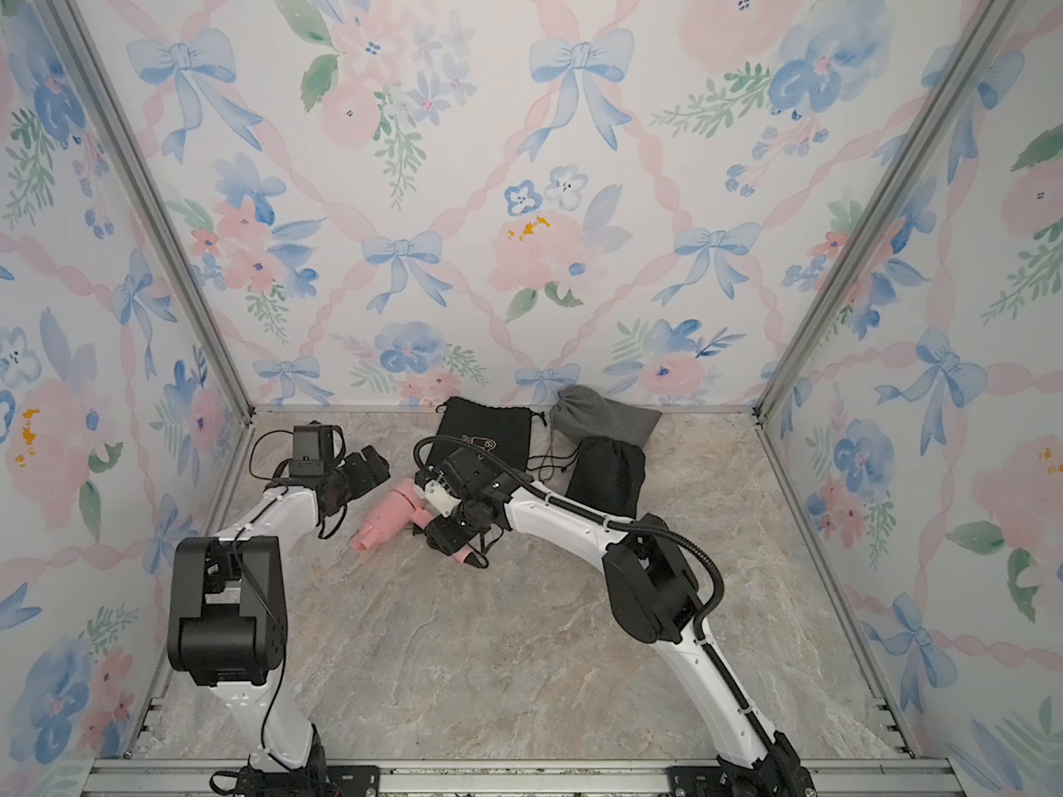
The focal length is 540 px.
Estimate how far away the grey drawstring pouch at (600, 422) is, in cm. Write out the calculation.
Opposite edges: (553, 406), (647, 437)
Actual size ≈ 20.7 cm
Size in the image = √((647 - 553)² + (437 - 406)²) = 99 px
Distance = focal length · actual size / size in the image = 540 · 20.7 / 99 = 112.9 cm
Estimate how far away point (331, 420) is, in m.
1.21
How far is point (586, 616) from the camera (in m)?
0.93
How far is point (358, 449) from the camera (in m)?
0.91
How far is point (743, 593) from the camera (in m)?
0.96
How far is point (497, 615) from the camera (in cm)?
92.8
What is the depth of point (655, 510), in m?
1.07
